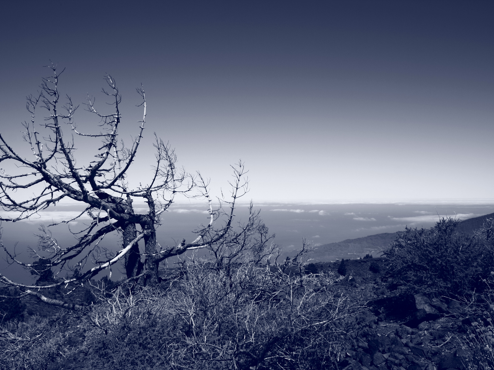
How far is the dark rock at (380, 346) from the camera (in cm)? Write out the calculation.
Edges: (368, 347), (391, 341)
Real size ≈ 36.0 cm
Size in the image = sqrt((391 - 368)^2 + (347 - 341)^2) = 24 px
Focal length ≈ 270 px
Distance from the camera = focal length * real size / size in the image = 270 * 36.0 / 24 = 405.0 cm
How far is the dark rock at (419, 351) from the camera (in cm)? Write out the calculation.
Edges: (410, 348), (427, 352)
Real size ≈ 25.1 cm
Size in the image = sqrt((427 - 410)^2 + (352 - 348)^2) = 17 px
Distance from the camera = focal length * real size / size in the image = 270 * 25.1 / 17 = 398.6 cm
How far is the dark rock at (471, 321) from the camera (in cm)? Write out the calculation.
Edges: (461, 323), (478, 319)
Real size ≈ 29.3 cm
Size in the image = sqrt((478 - 461)^2 + (323 - 319)^2) = 17 px
Distance from the camera = focal length * real size / size in the image = 270 * 29.3 / 17 = 465.4 cm
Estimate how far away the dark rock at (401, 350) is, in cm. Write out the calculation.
Edges: (391, 348), (409, 351)
Real size ≈ 26.5 cm
Size in the image = sqrt((409 - 391)^2 + (351 - 348)^2) = 18 px
Distance from the camera = focal length * real size / size in the image = 270 * 26.5 / 18 = 397.5 cm
